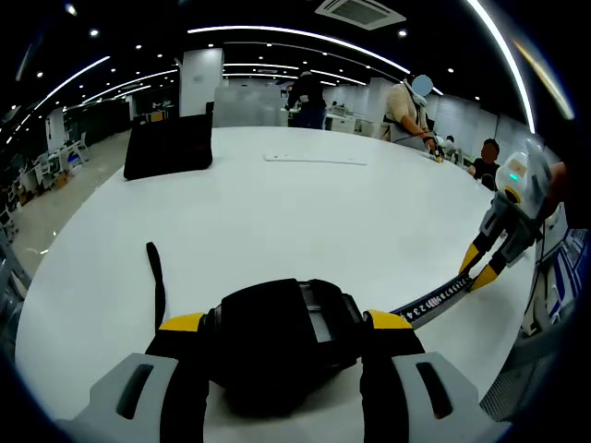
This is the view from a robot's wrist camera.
Checking the black tape measure case at (282, 333) against the spot at (272, 70), the one with less depth is the black tape measure case at (282, 333).
Checking the spot at (265, 234) against the spot at (420, 221), the one with less depth is the spot at (265, 234).
In this photo, of the spot at (259, 108) and the spot at (387, 293), the one closer to the camera is the spot at (387, 293).
